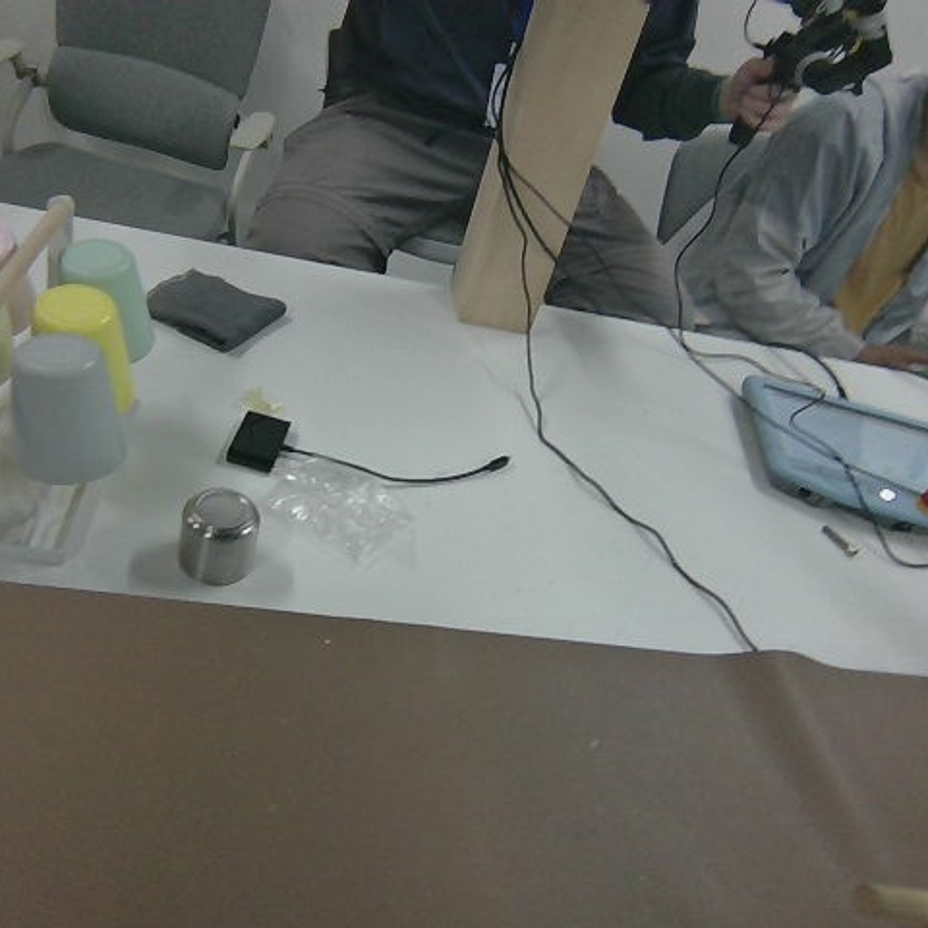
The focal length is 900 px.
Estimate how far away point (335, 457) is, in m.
0.848
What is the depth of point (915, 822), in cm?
52.8
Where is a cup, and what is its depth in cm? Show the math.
Location: (95, 261)
Edge pixels: (76, 242), (152, 332)
Size in pixels = √((152 − 76)² + (332 − 242)²) = 118 px
Physical size ≈ 9.4 cm
Depth = focal length × physical size ÷ size in pixels = 900 × 9.4 ÷ 118 = 71.7 cm
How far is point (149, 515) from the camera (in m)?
0.736
